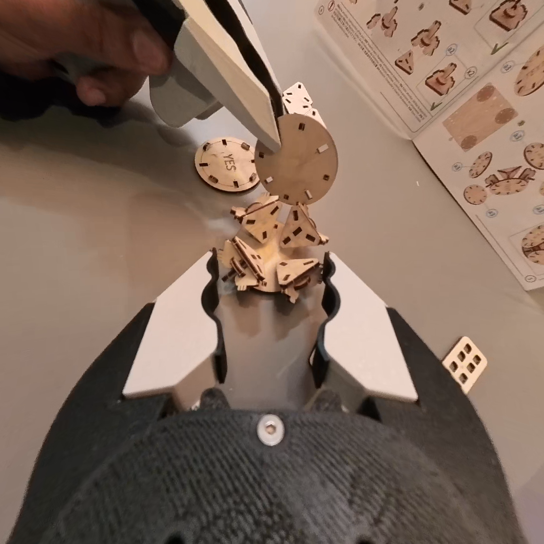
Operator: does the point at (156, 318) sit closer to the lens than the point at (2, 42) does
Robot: yes
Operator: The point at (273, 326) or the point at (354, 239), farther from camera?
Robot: point at (354, 239)
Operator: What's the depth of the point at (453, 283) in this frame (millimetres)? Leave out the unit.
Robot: 194
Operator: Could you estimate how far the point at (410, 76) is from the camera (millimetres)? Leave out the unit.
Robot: 220
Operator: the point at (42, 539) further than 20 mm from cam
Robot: yes
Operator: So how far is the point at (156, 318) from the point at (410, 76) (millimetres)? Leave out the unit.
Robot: 303
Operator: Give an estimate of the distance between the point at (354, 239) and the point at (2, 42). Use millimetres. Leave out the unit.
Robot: 233
